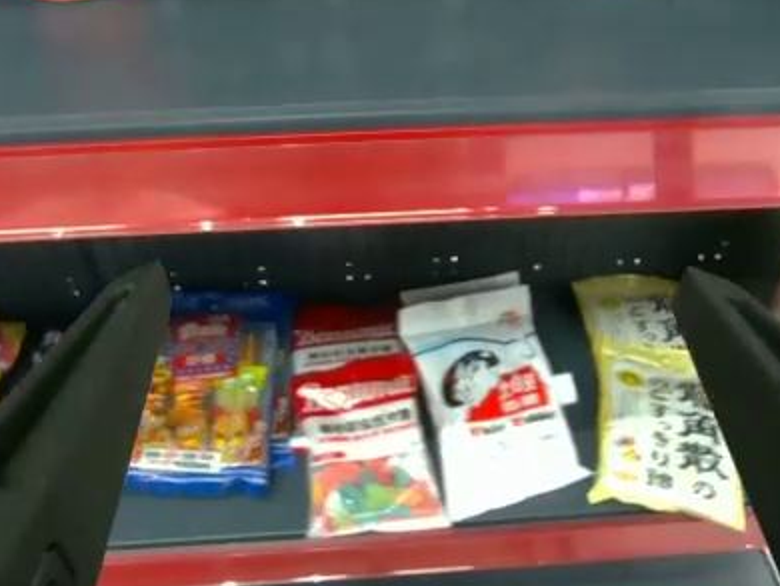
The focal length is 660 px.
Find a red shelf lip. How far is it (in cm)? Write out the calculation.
Pixel: (131, 187)
Edges: (375, 130), (379, 222)
Size in the image = √((379 - 375)² + (222 - 130)²) = 92 px
True size ≈ 3.8 cm
Depth = focal length · true size / size in the image = 660 · 3.8 / 92 = 27.3 cm
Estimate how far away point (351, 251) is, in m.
0.722
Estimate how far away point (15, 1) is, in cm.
37.7
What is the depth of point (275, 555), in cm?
57.2
